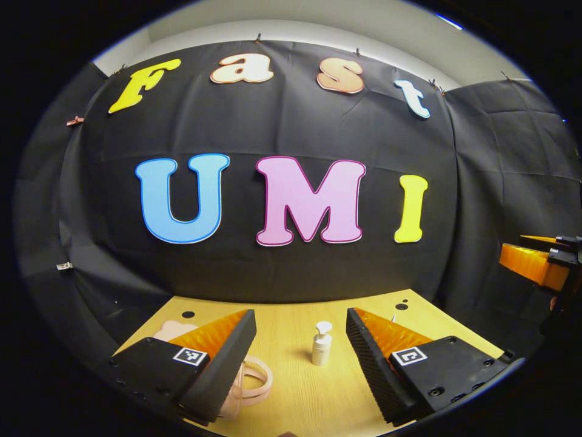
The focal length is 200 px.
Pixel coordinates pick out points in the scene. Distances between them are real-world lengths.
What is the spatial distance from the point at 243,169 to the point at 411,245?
0.724m

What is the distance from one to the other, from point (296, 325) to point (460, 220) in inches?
35.82

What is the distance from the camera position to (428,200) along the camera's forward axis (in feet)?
2.204

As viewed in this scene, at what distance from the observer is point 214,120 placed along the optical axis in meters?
0.533

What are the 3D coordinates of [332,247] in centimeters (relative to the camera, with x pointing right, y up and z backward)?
(14.2, -11.3, -66.1)

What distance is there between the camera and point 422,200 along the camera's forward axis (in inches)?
26.32

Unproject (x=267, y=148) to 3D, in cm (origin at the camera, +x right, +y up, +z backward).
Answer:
(-7.7, 24.6, -57.2)

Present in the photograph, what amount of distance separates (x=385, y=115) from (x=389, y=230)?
1.691 feet

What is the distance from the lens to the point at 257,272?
0.662m

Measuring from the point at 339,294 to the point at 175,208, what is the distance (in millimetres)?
700

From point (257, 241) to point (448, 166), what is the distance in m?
0.909

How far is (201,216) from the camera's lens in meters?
0.585

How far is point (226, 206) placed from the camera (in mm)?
597

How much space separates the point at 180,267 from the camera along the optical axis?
63.2cm

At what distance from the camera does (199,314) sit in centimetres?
60.4

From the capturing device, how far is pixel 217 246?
62.3cm

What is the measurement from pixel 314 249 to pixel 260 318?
35.1 centimetres

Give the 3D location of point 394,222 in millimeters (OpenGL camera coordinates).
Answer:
(388, -15, -669)
